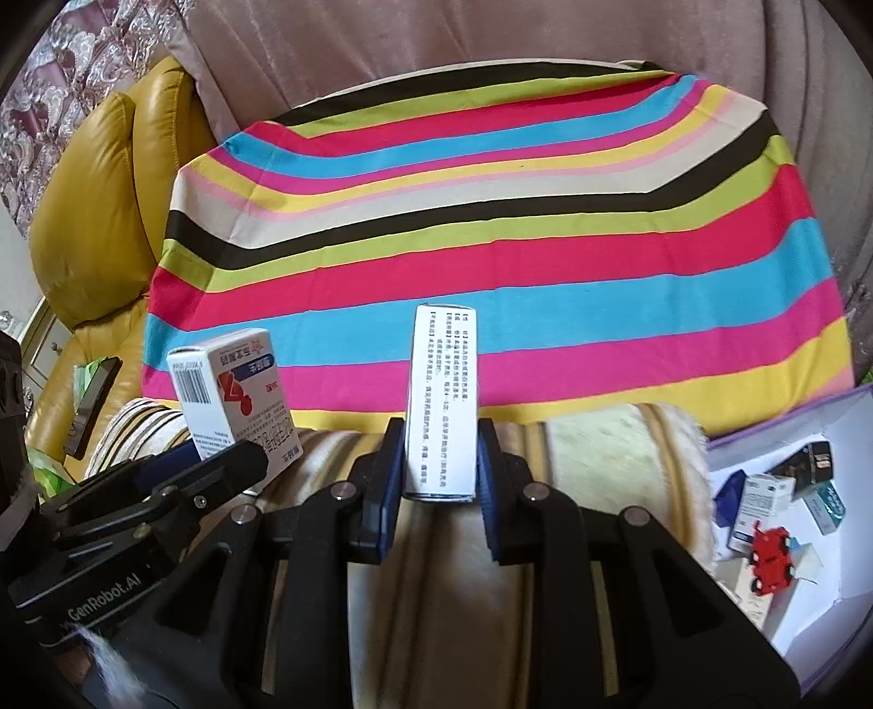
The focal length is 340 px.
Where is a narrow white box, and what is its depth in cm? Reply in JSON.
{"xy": [443, 403], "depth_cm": 11.2}
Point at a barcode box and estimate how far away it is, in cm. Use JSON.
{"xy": [234, 403], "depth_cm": 12.1}
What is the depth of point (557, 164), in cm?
40.1
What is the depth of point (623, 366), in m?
0.207
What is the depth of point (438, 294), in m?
0.286
